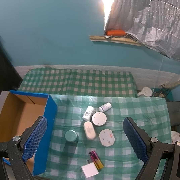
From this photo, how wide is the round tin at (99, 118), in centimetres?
5.9 cm.
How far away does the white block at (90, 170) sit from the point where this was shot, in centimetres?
28.0 cm.
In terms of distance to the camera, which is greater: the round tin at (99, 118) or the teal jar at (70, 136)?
The round tin.
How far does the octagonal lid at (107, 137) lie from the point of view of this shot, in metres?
0.349 m.
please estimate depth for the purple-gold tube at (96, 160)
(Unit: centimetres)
31.4 cm.
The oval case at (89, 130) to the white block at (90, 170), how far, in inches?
6.1 in.
